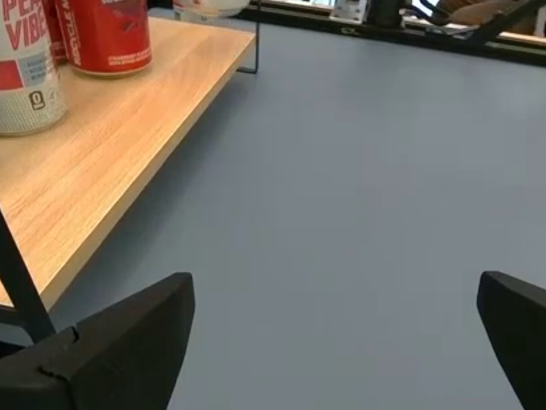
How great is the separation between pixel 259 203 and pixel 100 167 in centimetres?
11.3

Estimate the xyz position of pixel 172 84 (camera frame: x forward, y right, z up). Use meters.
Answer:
(0.369, -0.084, 0.101)

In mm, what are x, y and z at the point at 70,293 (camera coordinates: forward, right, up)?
(243, -112, -50)

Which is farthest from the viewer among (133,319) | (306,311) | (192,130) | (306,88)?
(306,88)

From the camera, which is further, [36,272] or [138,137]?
[138,137]

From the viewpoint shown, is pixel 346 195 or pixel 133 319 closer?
pixel 133 319

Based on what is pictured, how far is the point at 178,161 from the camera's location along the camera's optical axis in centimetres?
36.4

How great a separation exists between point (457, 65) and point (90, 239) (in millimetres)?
579

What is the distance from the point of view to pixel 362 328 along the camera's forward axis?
0.24m

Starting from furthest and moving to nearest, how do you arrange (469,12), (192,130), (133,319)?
(469,12)
(192,130)
(133,319)

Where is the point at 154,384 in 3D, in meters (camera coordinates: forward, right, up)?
(0.084, -0.023, -0.035)

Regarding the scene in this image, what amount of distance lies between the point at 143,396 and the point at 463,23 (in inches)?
30.60

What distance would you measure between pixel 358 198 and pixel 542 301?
257 mm

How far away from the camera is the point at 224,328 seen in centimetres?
23.0

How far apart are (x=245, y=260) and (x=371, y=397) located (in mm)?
112

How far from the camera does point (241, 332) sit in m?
0.23

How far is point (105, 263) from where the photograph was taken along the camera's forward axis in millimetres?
264

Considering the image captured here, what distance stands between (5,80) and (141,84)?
0.12 meters

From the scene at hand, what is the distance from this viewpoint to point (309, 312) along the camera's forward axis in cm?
24.3

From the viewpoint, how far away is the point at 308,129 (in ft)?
1.39

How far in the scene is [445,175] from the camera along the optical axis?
1.222 ft

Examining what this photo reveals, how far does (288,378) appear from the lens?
0.682 feet

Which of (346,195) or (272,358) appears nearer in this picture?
(272,358)
